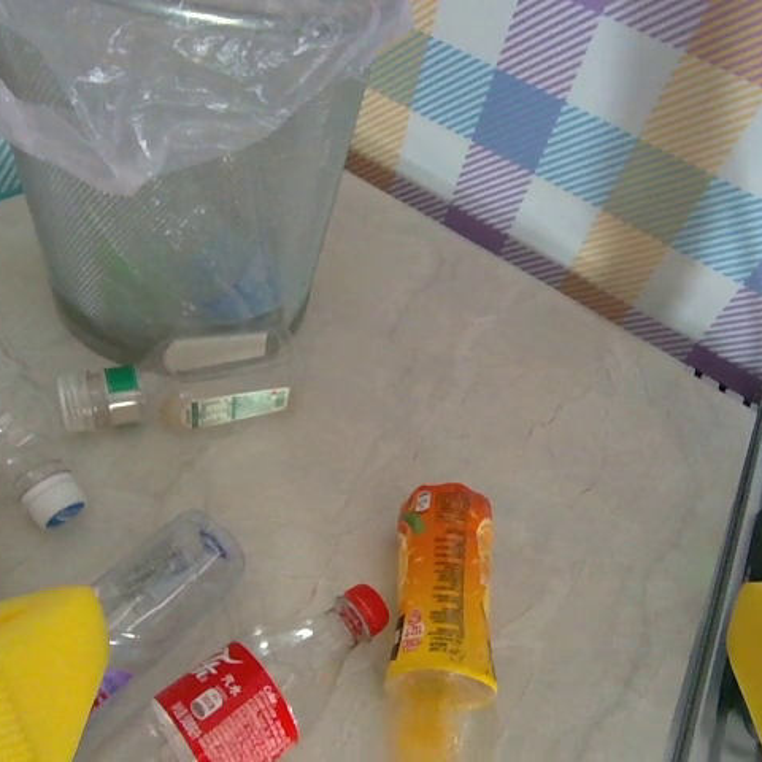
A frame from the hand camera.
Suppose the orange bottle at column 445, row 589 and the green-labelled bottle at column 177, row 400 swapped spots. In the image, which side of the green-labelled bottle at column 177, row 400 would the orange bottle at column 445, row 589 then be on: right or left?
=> left
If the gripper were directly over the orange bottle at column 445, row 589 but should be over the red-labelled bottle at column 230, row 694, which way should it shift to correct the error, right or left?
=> left
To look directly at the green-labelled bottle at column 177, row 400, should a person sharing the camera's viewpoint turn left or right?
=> left
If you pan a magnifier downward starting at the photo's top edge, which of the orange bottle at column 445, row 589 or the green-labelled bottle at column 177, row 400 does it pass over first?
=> the green-labelled bottle
